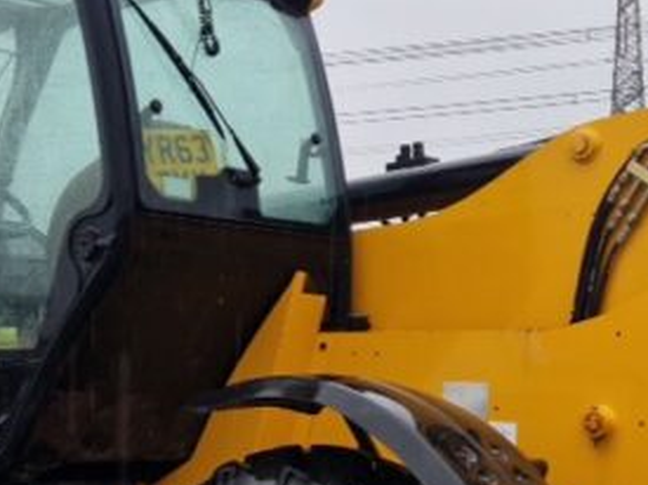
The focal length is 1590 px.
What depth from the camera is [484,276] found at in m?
4.41

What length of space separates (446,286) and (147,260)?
87 centimetres

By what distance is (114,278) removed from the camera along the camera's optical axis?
423cm

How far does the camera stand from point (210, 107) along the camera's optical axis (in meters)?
4.57

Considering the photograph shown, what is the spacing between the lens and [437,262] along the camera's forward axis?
4.56 metres

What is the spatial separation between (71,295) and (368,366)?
844 millimetres

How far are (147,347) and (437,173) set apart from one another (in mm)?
1155

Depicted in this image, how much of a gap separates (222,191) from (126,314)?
0.46 meters

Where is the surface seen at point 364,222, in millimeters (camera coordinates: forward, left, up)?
(5180, -130, 65)

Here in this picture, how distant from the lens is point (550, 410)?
13.2 ft

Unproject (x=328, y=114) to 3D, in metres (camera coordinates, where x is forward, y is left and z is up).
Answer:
(5.04, -0.01, 0.40)

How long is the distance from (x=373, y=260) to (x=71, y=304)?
97cm

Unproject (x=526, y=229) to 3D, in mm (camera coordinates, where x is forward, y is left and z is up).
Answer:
(4341, -553, 35)

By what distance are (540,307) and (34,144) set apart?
1480 millimetres

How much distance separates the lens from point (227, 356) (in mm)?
4553

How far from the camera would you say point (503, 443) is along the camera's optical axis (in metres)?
3.82

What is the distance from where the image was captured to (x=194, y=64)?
4.59 m

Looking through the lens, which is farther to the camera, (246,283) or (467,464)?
(246,283)

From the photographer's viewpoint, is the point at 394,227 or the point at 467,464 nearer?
the point at 467,464

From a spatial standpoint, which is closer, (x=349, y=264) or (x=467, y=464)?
(x=467, y=464)

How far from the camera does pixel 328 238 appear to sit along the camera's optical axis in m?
4.81
